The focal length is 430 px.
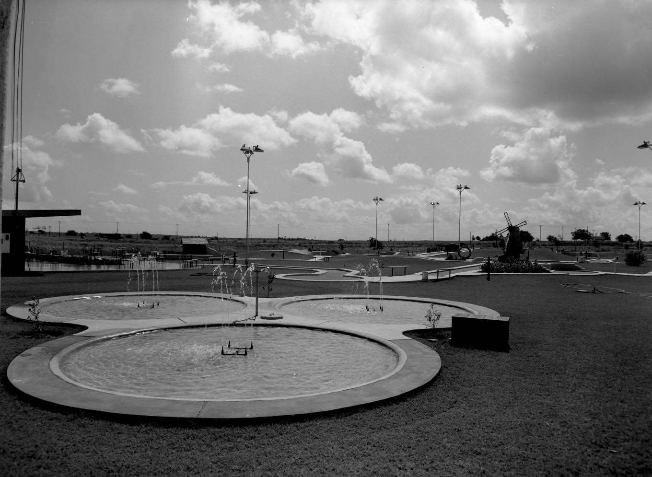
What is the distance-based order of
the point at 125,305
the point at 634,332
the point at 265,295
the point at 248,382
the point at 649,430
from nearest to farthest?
1. the point at 649,430
2. the point at 248,382
3. the point at 634,332
4. the point at 125,305
5. the point at 265,295

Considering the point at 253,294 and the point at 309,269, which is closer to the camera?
the point at 253,294

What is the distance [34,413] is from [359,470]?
15.6 feet

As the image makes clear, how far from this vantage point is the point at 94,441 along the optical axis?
5414 millimetres

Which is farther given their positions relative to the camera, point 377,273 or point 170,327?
point 377,273

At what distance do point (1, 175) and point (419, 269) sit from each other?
35.6 metres

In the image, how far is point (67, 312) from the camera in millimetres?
15102

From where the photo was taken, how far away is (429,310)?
1266 centimetres

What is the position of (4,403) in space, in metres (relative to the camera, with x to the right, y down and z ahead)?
(-4.88, 2.50, 6.60)

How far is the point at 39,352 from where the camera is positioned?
920 cm

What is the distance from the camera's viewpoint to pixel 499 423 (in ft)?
20.1

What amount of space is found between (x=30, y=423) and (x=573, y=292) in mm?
23097

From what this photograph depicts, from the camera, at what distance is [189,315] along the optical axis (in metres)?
14.7

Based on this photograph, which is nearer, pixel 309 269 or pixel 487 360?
pixel 487 360

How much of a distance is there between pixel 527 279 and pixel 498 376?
2220cm

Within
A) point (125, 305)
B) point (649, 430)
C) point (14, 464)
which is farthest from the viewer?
point (125, 305)

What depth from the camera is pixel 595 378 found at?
319 inches

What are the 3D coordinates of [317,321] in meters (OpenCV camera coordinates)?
(-0.26, 2.60, 13.57)

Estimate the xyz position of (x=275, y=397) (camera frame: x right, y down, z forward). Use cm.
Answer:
(-80, 254, 693)

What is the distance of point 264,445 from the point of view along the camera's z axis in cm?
538

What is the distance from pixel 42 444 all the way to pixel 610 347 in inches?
455

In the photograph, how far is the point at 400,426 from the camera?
597 cm

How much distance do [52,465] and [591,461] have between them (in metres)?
6.19
